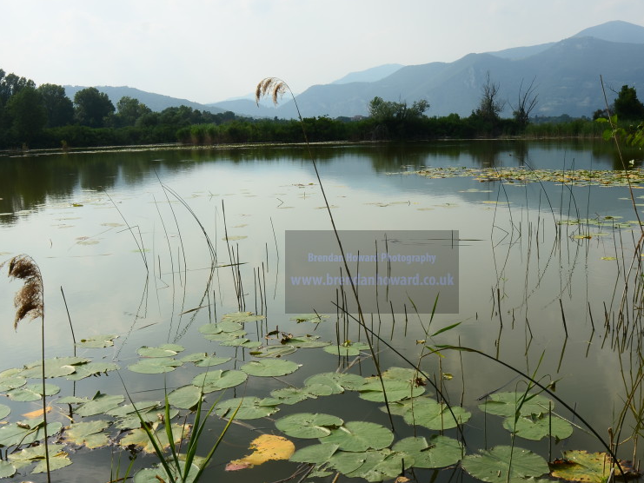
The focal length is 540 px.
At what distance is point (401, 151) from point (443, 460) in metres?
17.5

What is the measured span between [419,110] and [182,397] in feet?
87.6

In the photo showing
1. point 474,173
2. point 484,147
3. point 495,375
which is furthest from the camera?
point 484,147

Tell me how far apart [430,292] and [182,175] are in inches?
358

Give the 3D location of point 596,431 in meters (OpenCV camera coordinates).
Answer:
(1.08, 0.75, 1.98)

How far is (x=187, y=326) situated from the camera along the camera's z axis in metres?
3.43

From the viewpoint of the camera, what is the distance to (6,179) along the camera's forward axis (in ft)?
40.5

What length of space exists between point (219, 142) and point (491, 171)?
65.3 ft

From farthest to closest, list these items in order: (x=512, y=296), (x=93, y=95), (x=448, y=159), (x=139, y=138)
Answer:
(x=93, y=95) > (x=139, y=138) > (x=448, y=159) > (x=512, y=296)

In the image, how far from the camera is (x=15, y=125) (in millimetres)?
34919

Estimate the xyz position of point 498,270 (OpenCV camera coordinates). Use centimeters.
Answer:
(139, 23, 411)

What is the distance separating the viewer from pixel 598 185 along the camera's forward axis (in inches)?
325

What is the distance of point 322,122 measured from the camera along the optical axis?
2801 cm

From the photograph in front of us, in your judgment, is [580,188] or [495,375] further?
[580,188]

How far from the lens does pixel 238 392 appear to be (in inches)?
98.8

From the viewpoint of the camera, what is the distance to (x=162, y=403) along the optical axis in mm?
2437

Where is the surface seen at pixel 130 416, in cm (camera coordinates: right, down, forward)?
(-81, 75, 233)

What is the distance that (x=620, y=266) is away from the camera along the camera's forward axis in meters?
3.96

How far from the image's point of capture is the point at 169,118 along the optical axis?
47.2 metres

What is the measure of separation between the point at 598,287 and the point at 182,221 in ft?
16.1

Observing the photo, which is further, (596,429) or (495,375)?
(495,375)

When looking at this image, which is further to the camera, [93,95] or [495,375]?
[93,95]

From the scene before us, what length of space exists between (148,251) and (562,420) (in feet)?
13.6
